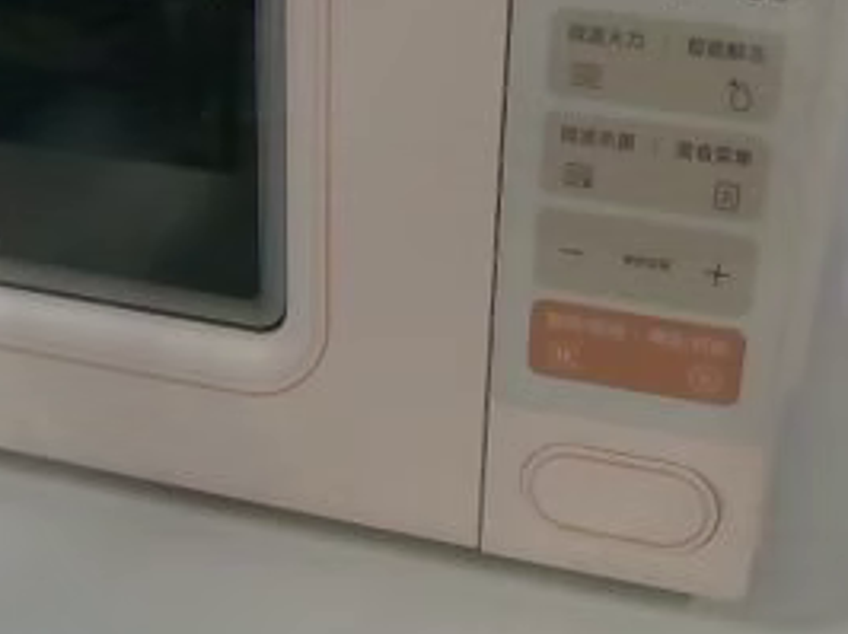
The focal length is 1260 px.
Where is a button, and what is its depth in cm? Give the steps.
Pixel: (610, 495)
Endpoints: (522, 477), (719, 516)
Size in the image = sqrt((719 - 522)**2 + (516 - 477)**2) = 201 px
Actual size ~ 5.8 cm
Distance = focal length * actual size / size in the image = 1260 * 5.8 / 201 = 36.4 cm
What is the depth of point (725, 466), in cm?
35.4
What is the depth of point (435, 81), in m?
0.334
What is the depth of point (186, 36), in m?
0.352
